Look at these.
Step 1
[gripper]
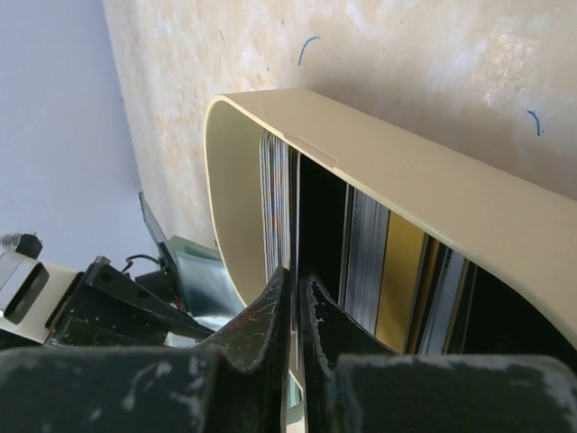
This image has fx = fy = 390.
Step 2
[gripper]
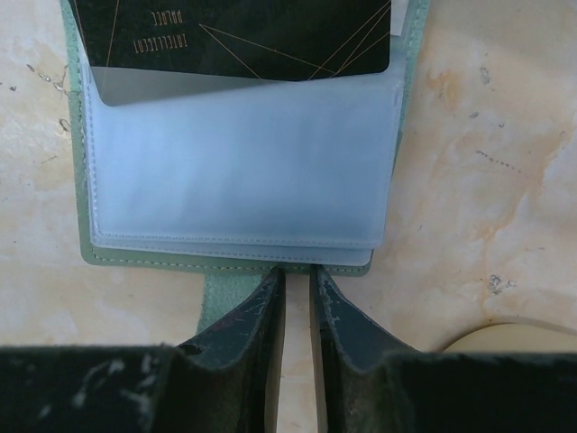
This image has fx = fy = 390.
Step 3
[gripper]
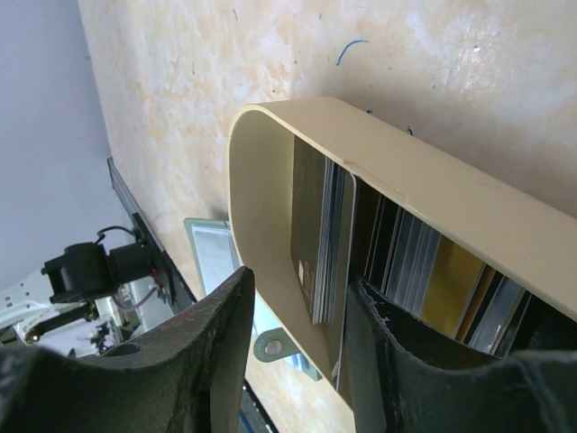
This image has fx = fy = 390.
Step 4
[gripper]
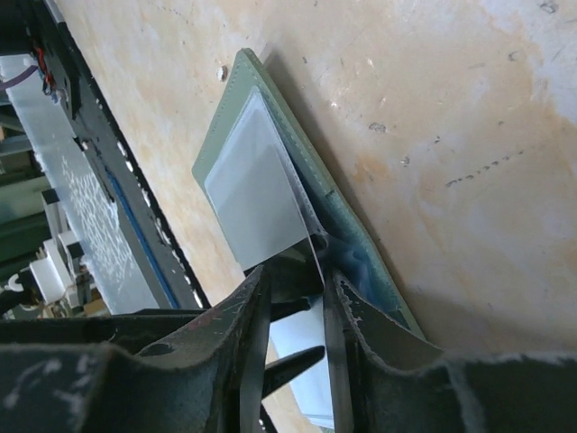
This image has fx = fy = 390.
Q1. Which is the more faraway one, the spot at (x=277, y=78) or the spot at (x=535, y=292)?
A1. It's the spot at (x=277, y=78).

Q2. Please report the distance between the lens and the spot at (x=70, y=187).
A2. About 23.5 inches from the camera.

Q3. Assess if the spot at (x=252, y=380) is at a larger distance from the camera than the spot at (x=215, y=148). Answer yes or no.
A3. no

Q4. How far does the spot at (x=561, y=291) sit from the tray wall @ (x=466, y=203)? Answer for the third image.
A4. Around 1.3 inches.

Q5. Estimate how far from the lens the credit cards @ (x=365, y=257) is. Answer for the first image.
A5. Somewhere near 5.2 inches.

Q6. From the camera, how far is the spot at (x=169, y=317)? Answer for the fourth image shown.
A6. Maybe 5.2 inches.

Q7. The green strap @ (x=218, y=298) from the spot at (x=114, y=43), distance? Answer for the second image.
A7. Around 3.7 inches, point to point.

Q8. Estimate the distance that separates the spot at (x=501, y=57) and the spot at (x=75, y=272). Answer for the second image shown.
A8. Roughly 6.6 inches in a straight line.

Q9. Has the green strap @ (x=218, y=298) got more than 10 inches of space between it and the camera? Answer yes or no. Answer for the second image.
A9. no

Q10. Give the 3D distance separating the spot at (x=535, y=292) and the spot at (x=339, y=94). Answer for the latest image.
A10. 3.0 inches

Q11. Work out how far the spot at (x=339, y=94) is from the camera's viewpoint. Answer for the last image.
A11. I'd estimate 4.7 inches.

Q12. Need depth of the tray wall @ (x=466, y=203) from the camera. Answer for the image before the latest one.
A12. Roughly 3.9 inches.

